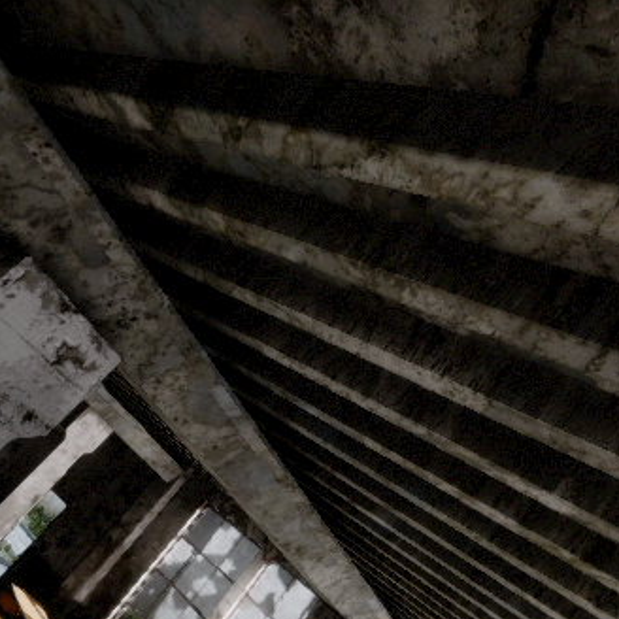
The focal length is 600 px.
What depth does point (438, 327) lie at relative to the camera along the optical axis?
7.71ft

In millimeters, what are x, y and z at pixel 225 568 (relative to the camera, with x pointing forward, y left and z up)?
(22178, 3088, -9475)

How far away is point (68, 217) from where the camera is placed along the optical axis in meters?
2.85

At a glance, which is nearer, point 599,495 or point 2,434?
point 599,495

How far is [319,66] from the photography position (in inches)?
67.7

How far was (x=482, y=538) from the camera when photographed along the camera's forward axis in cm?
340

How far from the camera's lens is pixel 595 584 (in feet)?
9.99

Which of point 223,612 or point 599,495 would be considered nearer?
point 599,495

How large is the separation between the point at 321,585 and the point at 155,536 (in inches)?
283

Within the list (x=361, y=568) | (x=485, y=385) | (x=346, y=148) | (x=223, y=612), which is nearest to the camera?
(x=346, y=148)

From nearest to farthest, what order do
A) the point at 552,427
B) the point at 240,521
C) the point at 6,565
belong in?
the point at 552,427 → the point at 240,521 → the point at 6,565

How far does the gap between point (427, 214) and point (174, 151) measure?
4.44 ft

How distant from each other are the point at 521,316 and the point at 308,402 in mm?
2140

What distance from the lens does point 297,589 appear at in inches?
824

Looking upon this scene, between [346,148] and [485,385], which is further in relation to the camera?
[485,385]

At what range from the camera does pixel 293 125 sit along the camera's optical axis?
1.72m

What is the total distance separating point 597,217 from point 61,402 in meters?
2.72

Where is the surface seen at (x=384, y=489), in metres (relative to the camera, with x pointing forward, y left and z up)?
(4.27, -0.52, -1.26)

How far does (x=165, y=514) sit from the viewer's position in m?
12.7

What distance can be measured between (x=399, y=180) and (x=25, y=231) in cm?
197

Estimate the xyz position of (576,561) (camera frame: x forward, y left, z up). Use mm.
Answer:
(2743, -1192, -1125)

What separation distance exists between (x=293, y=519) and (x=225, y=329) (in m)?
2.40

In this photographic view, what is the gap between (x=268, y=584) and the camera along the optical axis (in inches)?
840
